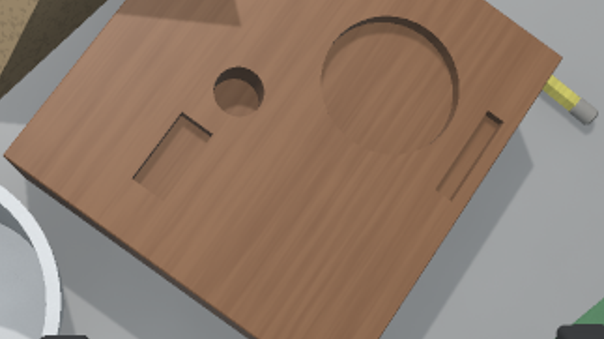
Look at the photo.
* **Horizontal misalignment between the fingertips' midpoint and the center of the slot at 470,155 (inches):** 4
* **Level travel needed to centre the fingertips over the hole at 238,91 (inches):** 3
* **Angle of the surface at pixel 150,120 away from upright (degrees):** 90
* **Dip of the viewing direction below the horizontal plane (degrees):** 76
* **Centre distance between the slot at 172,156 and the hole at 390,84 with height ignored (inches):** 3
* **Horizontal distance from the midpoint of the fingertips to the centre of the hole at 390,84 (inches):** 4
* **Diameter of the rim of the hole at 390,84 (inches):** 2
